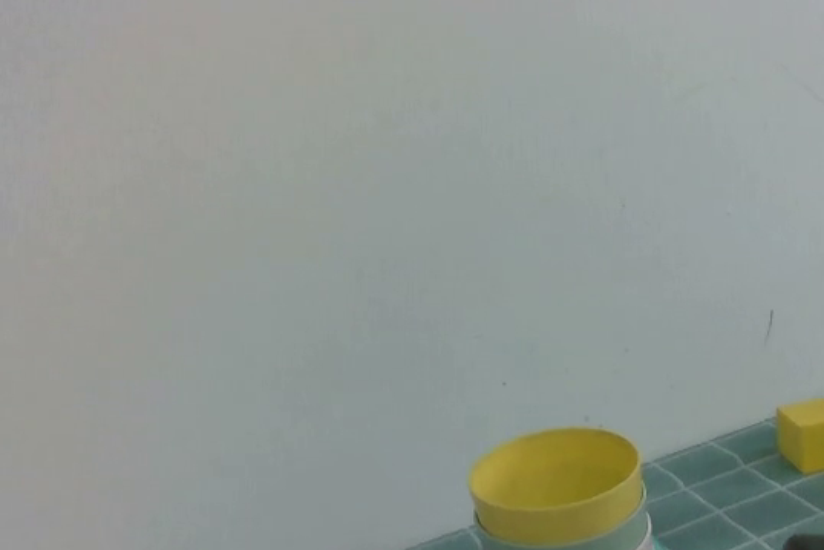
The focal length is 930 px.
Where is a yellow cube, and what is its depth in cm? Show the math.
Location: (812, 428)
Edges: (808, 402), (821, 469)
Span in the image = √((821 - 808)² + (469 - 402)²) = 68 px
Actual span ≈ 4.6 cm
Distance from the camera = focal length × actual span / span in the image = 930 × 4.6 / 68 = 62.9 cm
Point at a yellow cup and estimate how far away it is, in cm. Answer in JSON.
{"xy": [556, 486], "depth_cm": 45.7}
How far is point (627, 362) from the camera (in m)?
0.669
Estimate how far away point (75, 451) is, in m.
0.557
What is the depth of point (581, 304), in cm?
64.4
